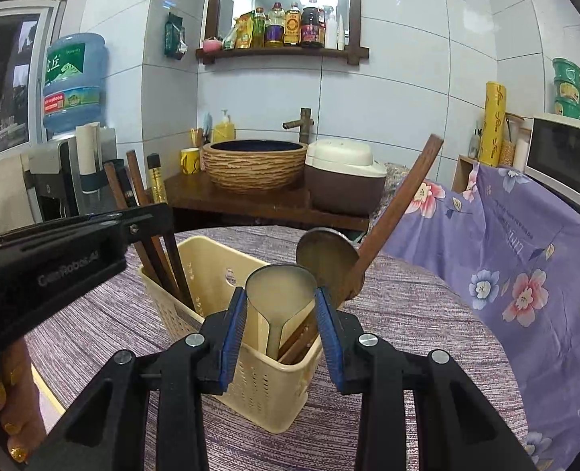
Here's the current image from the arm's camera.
Pixel (336, 437) sits 0.182 metres from the camera.
The photo places pixel (261, 434) at a depth of 0.184 metres.
In camera coordinates, pixel (98, 172) has a depth of 0.617 metres.
